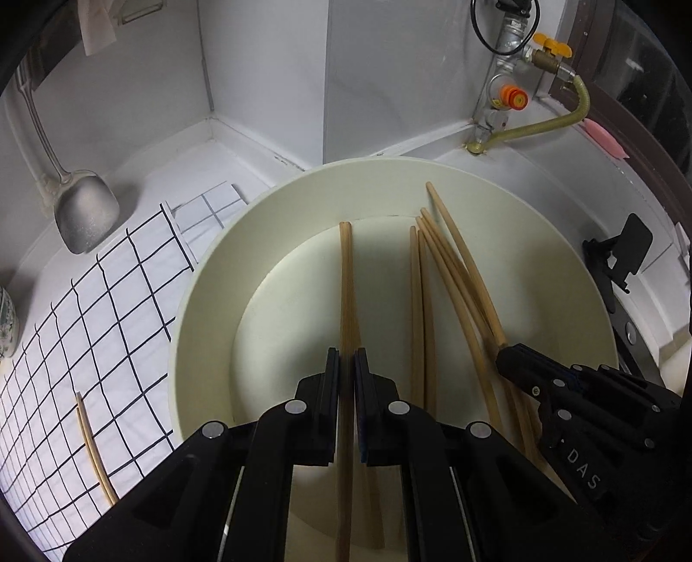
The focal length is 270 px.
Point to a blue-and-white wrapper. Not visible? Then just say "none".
none
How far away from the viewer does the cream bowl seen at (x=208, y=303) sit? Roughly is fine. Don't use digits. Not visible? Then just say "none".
five inches
